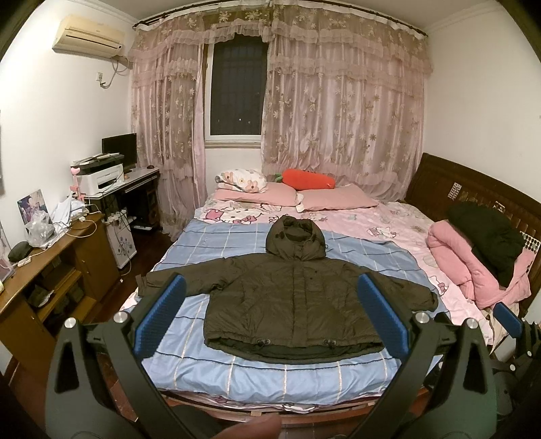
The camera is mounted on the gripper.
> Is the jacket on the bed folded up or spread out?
It is spread out flat with its sleeves stretched to the sides.
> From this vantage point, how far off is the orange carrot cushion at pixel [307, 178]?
About 1848 millimeters.
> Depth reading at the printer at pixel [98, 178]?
About 1156 millimeters.
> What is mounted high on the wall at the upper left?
It is a white air conditioner.
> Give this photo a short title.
Bedroom with floral curtains
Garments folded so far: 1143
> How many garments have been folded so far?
1143 garments have been folded so far.
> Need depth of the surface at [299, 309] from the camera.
The camera is 685 millimeters from the surface at [299, 309].
